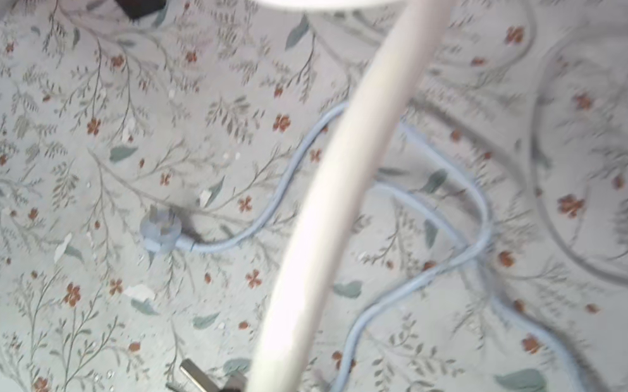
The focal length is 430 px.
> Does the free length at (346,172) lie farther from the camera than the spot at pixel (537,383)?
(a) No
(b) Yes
a
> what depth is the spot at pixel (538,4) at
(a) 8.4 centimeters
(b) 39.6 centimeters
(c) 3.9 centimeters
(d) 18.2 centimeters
b
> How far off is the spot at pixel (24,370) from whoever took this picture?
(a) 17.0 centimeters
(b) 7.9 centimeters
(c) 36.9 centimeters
c
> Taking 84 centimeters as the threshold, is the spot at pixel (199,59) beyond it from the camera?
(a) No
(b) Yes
a
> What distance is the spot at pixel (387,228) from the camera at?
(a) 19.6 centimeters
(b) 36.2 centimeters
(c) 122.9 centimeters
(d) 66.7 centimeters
b
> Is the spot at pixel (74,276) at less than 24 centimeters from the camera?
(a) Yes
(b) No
b
